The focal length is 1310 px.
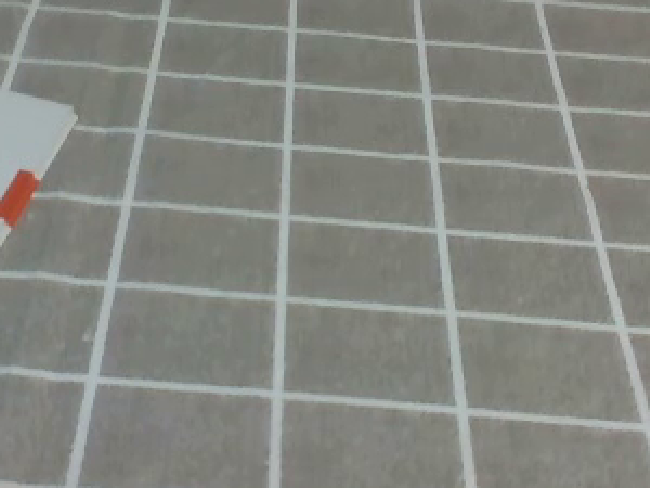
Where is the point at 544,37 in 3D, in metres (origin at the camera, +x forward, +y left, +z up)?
(0.509, -0.083, 0.078)

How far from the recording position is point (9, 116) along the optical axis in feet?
1.389

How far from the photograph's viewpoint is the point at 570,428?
345 millimetres

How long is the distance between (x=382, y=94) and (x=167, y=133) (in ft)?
0.265

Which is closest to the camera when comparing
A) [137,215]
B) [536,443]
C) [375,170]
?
[536,443]

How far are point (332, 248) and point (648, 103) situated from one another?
15.3 centimetres

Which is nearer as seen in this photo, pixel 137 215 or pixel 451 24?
pixel 137 215

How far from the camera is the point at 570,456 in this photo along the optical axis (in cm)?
33.7

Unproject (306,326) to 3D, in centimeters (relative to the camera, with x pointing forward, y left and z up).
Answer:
(36.2, 0.5, -2.3)

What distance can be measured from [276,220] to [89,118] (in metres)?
0.078

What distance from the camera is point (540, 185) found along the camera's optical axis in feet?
1.414

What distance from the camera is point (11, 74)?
17.45 inches

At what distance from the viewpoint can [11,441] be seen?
12.39 inches

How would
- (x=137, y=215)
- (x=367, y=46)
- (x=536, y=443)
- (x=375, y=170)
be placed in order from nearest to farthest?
(x=536, y=443)
(x=137, y=215)
(x=375, y=170)
(x=367, y=46)

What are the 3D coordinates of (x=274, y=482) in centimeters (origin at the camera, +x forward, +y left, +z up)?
(31.6, 1.2, -5.8)

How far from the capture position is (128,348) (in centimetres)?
34.6

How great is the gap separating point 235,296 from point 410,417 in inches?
2.49

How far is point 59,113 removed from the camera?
429 millimetres

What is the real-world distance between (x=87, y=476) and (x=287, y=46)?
21.9cm

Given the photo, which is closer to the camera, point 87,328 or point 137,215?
point 87,328

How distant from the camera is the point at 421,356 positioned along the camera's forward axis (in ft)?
1.177

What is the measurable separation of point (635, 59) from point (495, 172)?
102 mm

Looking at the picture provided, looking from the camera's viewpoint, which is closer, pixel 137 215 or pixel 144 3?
pixel 137 215
